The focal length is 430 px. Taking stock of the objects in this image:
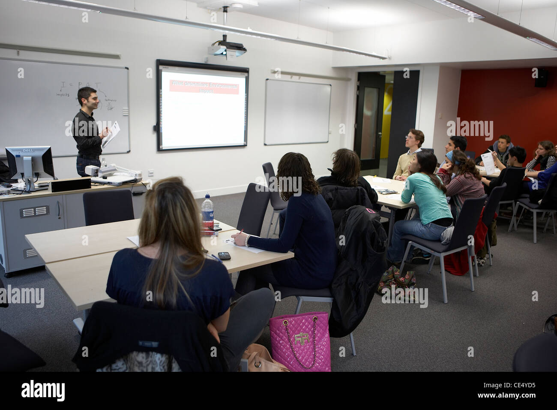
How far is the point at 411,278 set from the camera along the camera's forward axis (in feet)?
13.1

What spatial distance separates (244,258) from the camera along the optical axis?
253cm

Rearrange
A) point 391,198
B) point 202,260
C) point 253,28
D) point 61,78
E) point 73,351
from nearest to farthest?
1. point 202,260
2. point 73,351
3. point 391,198
4. point 61,78
5. point 253,28

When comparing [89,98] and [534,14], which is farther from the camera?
[534,14]

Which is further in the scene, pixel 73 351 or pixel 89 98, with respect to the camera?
pixel 89 98

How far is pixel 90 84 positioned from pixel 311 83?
4476 mm

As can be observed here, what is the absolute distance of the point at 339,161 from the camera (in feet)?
12.0

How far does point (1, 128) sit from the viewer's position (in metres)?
5.18

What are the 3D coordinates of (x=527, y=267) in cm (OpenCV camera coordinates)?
(271, 68, 470)

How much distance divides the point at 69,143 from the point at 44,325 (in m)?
3.33

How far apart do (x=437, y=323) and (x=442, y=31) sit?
5.75 m

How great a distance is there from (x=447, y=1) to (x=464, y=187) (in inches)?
73.4

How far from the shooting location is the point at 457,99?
8.91 meters

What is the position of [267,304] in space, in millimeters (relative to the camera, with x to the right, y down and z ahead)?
(-57, 518, 2256)

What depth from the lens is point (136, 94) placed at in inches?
250

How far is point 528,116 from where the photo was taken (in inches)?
325

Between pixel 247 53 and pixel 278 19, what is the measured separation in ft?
3.15

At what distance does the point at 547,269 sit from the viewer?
4.67 m

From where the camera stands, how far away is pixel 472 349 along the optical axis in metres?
3.03

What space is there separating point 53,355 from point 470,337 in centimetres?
290

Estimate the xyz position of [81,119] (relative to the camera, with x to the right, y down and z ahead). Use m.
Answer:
(-2.05, -0.89, 4.48)
